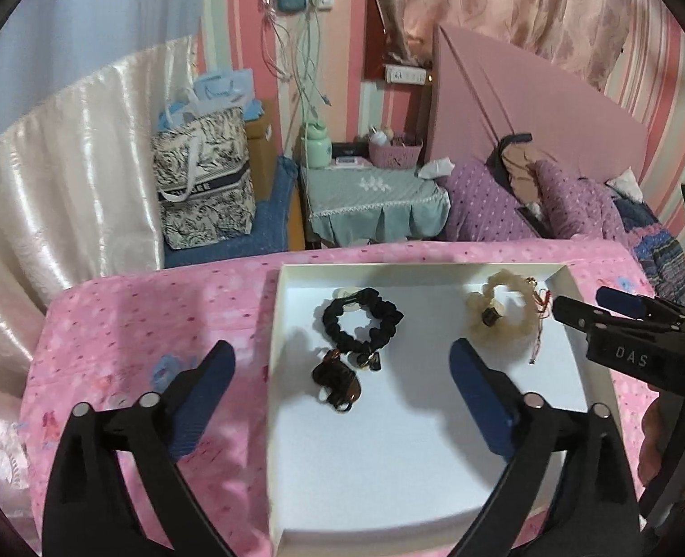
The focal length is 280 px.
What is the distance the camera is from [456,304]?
10.18 inches

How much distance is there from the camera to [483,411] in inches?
3.14

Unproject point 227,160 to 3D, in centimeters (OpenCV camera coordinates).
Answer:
(-25.7, -26.0, 54.1)

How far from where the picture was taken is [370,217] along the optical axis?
831 millimetres

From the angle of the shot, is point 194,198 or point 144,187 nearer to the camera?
point 144,187

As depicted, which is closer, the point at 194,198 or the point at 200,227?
the point at 194,198

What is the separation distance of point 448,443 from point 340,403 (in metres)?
0.10

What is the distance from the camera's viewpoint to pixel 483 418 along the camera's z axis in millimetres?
79

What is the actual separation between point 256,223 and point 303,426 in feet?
2.03

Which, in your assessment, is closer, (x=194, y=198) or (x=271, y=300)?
(x=271, y=300)

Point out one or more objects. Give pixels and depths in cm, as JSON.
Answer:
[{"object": "white tray", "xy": [275, 385], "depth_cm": 18.8}, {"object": "black scrunchie", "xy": [363, 320], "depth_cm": 24.7}]

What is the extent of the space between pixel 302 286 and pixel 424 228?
720mm

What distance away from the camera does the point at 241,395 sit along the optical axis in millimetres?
200

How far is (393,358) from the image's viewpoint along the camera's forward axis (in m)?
0.23

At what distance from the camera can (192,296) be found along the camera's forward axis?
0.803 ft

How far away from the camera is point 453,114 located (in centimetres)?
78.3

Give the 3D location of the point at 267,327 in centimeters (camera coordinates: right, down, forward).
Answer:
(-6.6, 4.3, 23.8)

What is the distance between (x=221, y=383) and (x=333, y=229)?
760 mm
